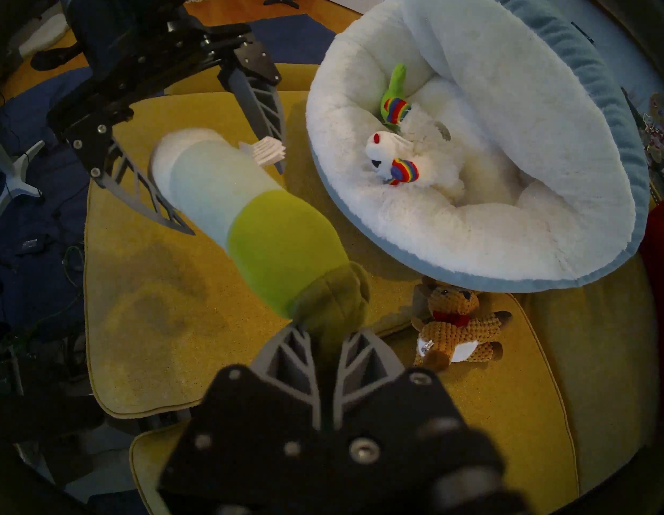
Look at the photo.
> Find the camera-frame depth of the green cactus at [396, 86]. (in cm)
39.0 cm.
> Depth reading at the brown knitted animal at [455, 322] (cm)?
34.5 cm.
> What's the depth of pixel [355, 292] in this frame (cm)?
10.3 cm.
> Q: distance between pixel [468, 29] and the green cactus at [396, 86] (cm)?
16.5 cm.
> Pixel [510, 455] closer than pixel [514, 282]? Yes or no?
No.
